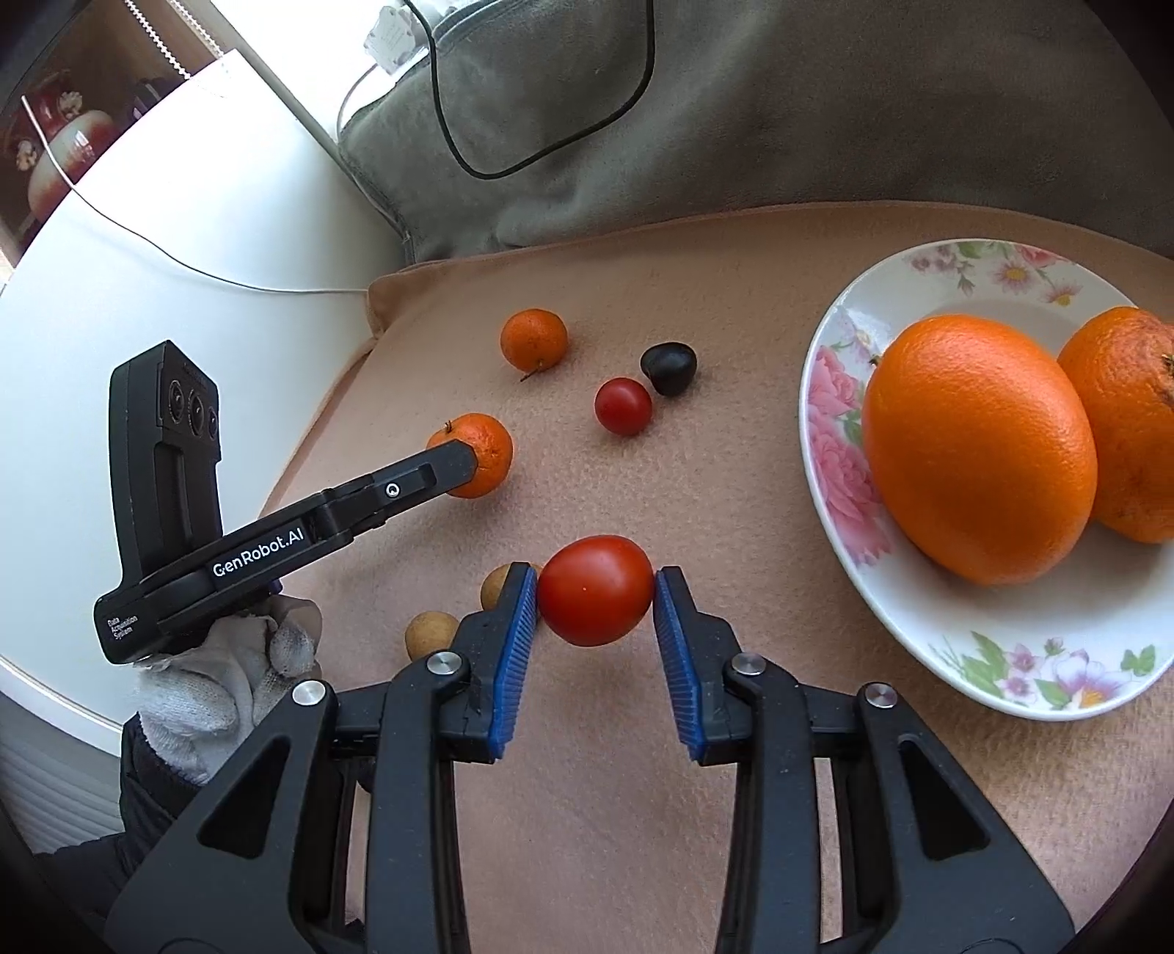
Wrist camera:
> Is it the red tomato at (596, 584) or the grey blanket at (760, 140) that's farther from the camera?
the grey blanket
> Does the red tomato at (596, 584) surpass 8 cm in width? (Y/N)
N
> Between the grey blanket at (760, 140) and the red tomato at (596, 584), what's the distance?
roughly 22.0 cm
